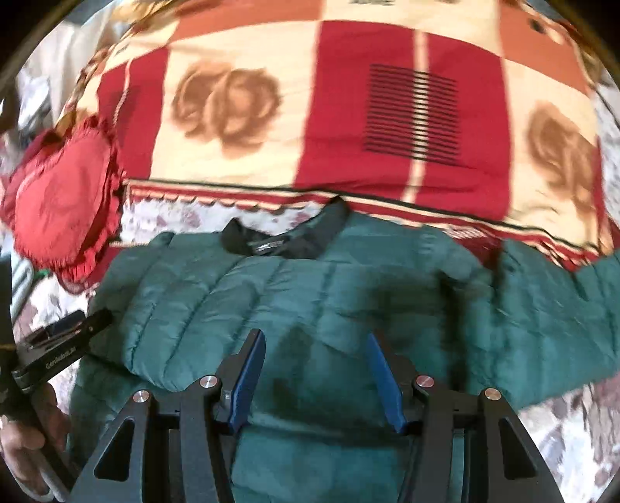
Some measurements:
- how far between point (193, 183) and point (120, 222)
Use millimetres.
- Looks like 241 millimetres.
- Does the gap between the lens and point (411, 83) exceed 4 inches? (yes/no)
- yes
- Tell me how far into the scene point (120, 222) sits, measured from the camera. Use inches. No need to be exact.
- 15 inches or so.
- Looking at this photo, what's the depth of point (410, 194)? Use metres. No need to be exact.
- Depth: 0.26 metres.
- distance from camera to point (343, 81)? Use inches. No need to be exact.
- Maybe 9 inches.
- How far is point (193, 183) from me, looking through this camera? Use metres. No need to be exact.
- Roughly 0.31 metres from the viewpoint.
